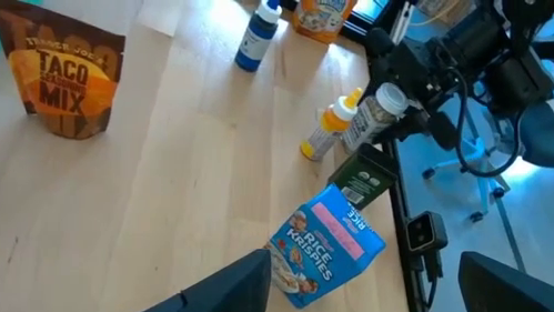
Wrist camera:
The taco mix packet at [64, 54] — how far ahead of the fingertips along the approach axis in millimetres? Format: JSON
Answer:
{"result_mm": 200}
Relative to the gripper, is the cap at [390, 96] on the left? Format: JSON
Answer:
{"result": false}
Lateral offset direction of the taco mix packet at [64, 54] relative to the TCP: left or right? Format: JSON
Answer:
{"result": "left"}
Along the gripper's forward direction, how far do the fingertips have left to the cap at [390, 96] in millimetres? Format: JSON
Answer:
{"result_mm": 388}
